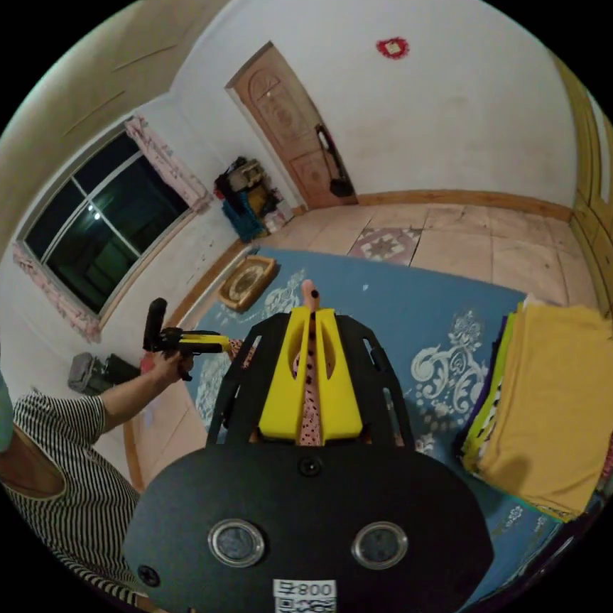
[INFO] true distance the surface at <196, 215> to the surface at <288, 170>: 2.02 m
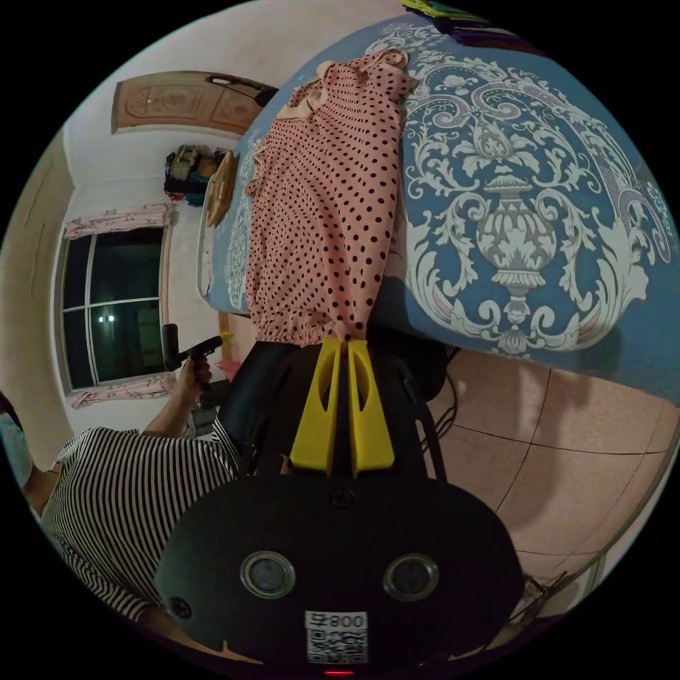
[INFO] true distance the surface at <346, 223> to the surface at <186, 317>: 4.33 m
